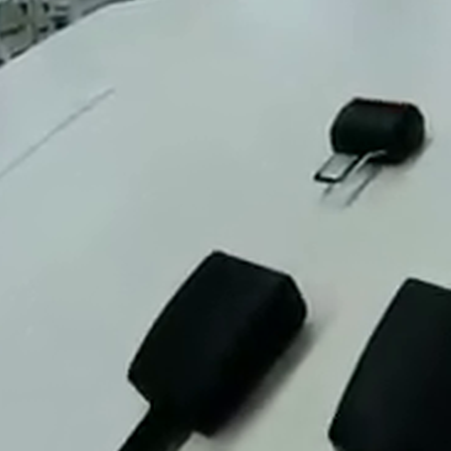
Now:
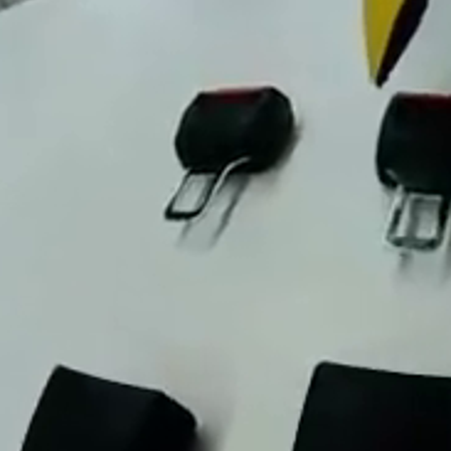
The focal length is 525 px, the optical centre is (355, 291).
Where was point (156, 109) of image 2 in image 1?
[313, 103]
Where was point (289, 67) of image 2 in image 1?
[429, 92]
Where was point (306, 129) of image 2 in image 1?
[433, 143]
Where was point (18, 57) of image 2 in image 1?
[190, 36]
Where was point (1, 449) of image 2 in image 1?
[135, 316]
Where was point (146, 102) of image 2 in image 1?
[306, 96]
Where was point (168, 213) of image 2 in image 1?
[317, 176]
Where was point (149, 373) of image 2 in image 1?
hidden
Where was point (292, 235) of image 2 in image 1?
[405, 212]
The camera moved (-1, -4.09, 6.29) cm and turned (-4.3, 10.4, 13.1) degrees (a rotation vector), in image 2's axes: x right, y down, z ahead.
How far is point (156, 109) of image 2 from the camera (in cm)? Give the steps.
Same point in image 1: (313, 103)
Lens distortion: too large to triangulate
Estimated depth ~ 30.8 cm
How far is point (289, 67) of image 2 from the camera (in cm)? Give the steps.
Same point in image 1: (429, 92)
Lens distortion: too large to triangulate
Estimated depth ~ 31.1 cm
